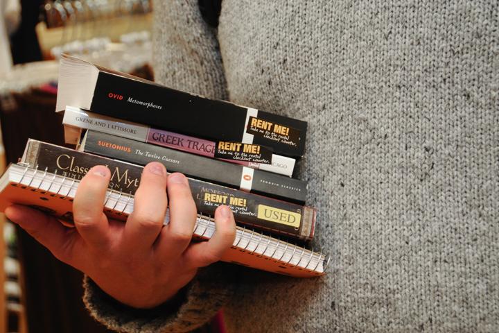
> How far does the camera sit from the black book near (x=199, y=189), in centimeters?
51.6 cm
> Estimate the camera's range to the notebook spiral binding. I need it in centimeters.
50.9 cm
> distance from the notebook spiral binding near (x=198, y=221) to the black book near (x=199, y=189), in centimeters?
2.5 cm
